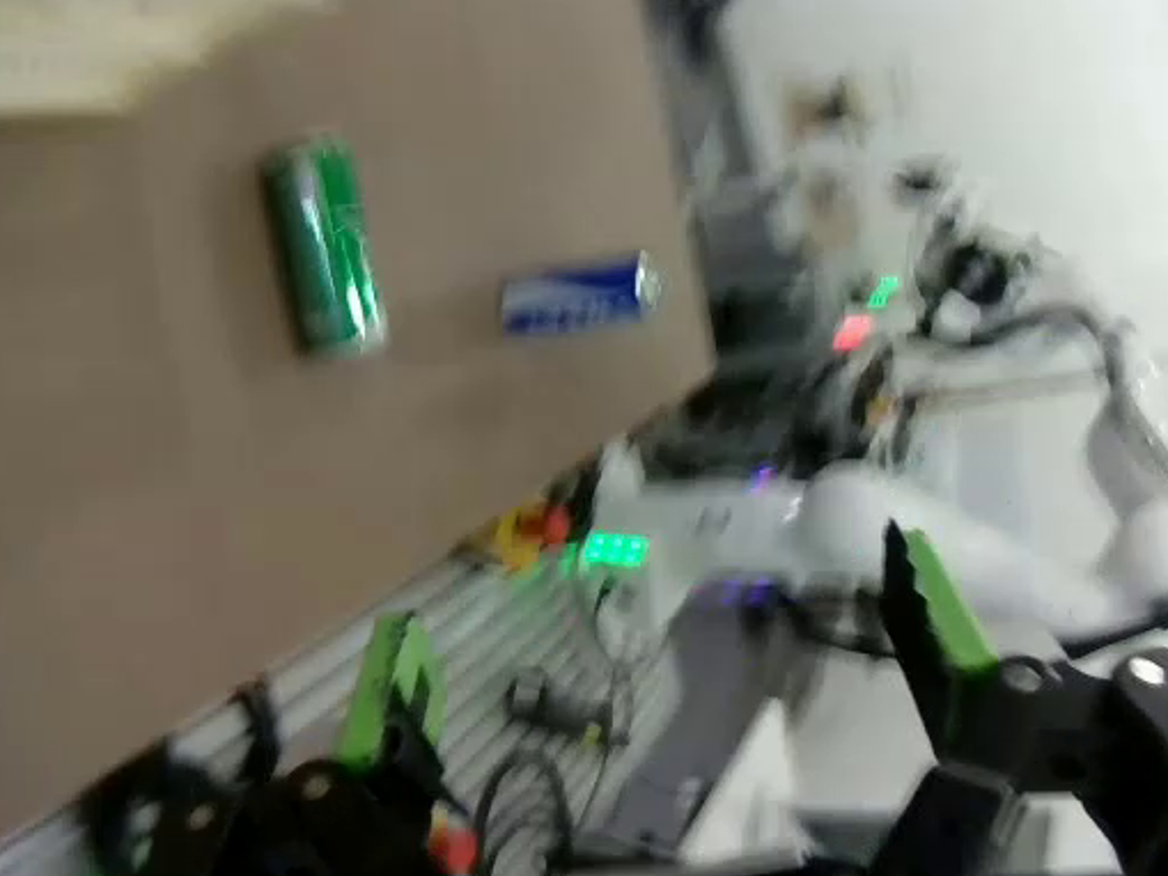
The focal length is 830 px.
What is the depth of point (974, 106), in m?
3.627
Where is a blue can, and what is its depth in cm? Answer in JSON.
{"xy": [581, 296], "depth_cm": 66.4}
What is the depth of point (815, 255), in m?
2.505
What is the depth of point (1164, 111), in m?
3.125
